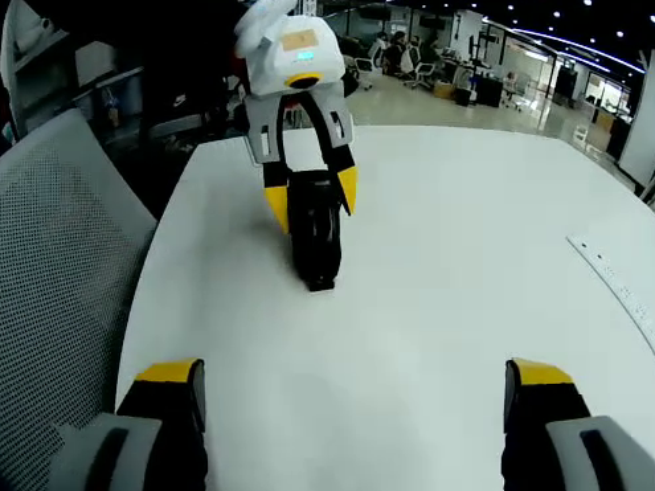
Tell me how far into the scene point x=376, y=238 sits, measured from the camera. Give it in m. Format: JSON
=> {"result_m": 0.317}
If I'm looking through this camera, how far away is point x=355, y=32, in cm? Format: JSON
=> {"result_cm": 454.0}
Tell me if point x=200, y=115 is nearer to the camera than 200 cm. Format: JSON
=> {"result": true}
